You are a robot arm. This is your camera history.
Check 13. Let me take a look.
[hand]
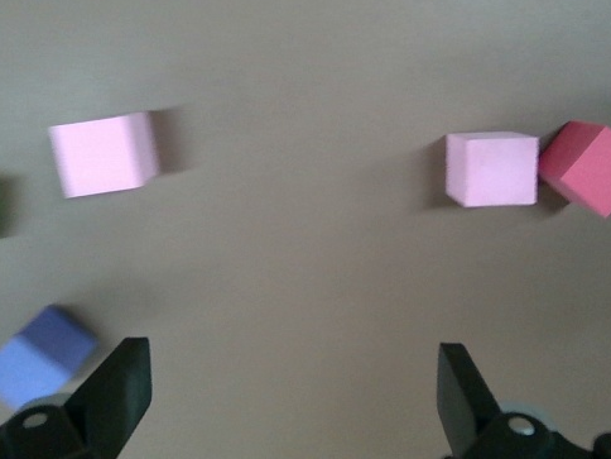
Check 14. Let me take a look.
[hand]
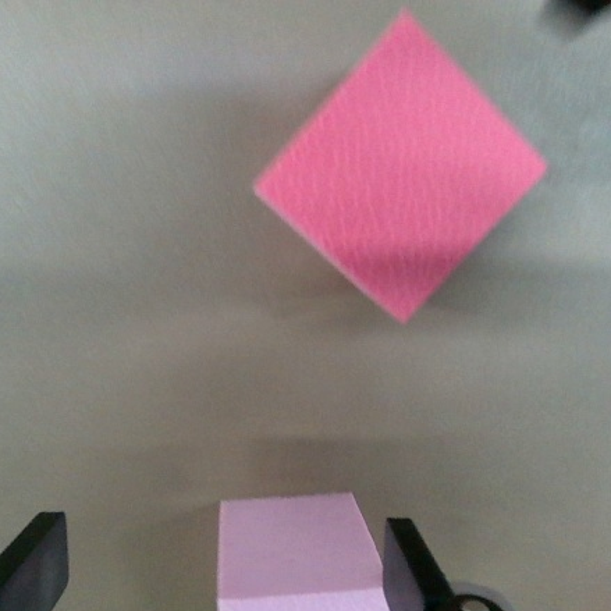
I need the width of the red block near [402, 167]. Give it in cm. 6.0
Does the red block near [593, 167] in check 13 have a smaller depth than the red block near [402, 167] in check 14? no
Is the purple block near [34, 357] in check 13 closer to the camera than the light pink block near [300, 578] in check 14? no
